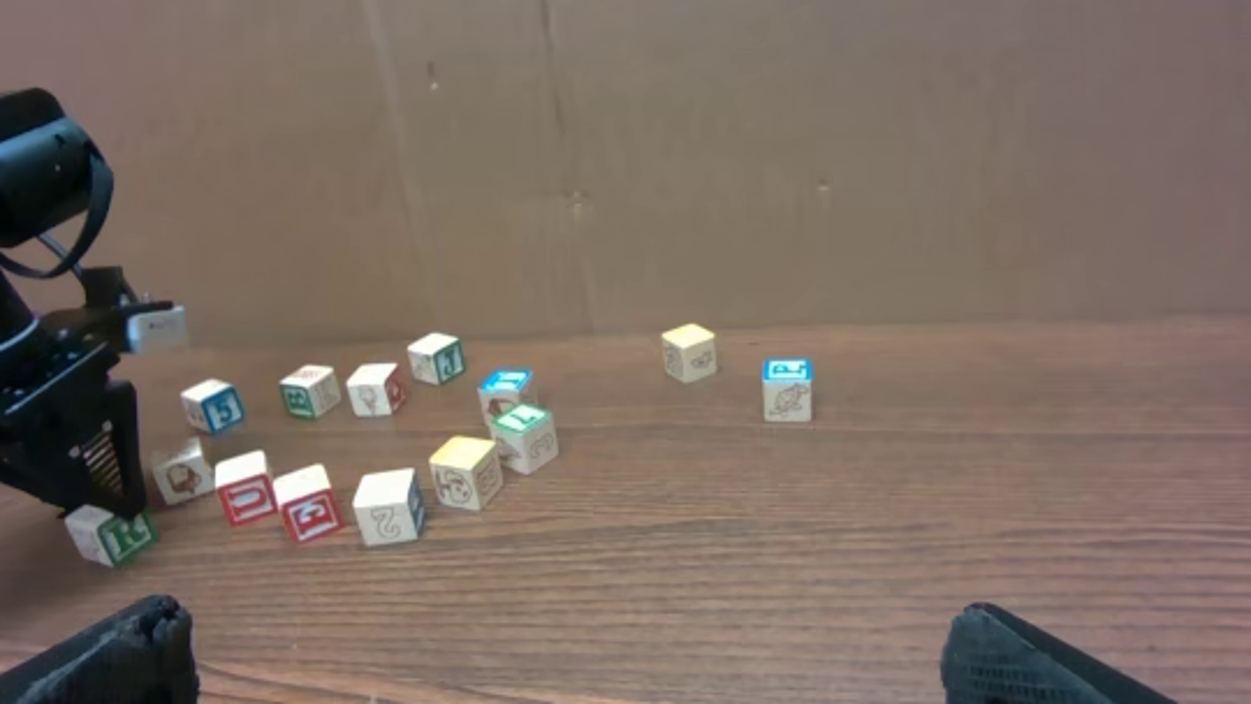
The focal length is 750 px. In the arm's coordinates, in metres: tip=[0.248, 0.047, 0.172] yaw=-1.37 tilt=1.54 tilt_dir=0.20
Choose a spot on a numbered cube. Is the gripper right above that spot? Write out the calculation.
Numbered cube: pixel (786, 374)
Spot straight below the gripper: below the image
Gap right in the image ≈ 0.105 m
Gap up in the image ≈ 0.355 m
Image right, in the arm's axes = (cos(yaw), sin(yaw)) = (cos(-1.37), sin(-1.37)) = (0.199, -0.980)
Image up, in the arm's axes = (-sin(yaw), cos(yaw)) = (0.980, 0.199)
Move = gap right × image right + gap up × image up = 0.105 × (0.199, -0.980) + 0.355 × (0.980, 0.199) = (0.369, -0.032) m
New position = tip + move = (0.248, 0.047) + (0.369, -0.032) = (0.617, 0.015) m
Length of the move = √(0.369² + (-0.032)²) = 0.370 m
Lined up (within 0.02 m)? 0.370 ≥ 0.02, so no
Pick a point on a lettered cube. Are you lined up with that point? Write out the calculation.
Lettered cube: pixel (246, 480)
Spot straight below the gripper: below the image
Gap right in the image ≈ -0.230 m
Gap up in the image ≈ 0.304 m
Image right, in the arm's axes = (cos(yaw), sin(yaw)) = (cos(-1.37), sin(-1.37)) = (0.199, -0.980)
Image up, in the arm's axes = (-sin(yaw), cos(yaw)) = (0.980, 0.199)
Move = gap right × image right + gap up × image up = -0.230 × (0.199, -0.980) + 0.304 × (0.980, 0.199) = (0.252, 0.286) m
New position = tip + move = (0.248, 0.047) + (0.252, 0.286) = (0.500, 0.333) m
Length of the move = √(0.252² + 0.286²) = 0.381 m
Lined up (within 0.02 m)? 0.381 ≥ 0.02, so no
